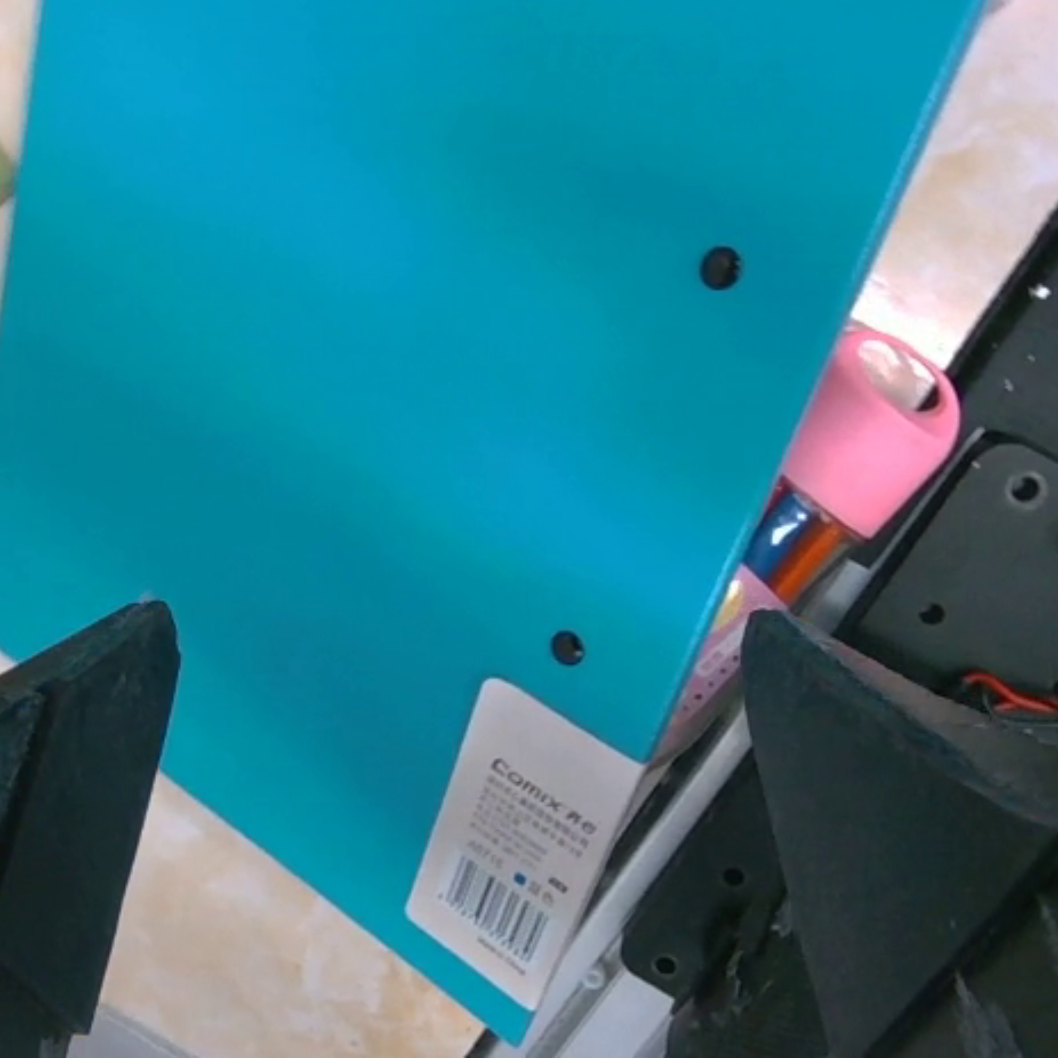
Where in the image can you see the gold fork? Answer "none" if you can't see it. none
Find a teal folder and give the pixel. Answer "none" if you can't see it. 380,305
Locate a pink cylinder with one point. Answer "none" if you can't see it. 892,407
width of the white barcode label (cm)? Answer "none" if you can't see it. Around 4.2cm across.
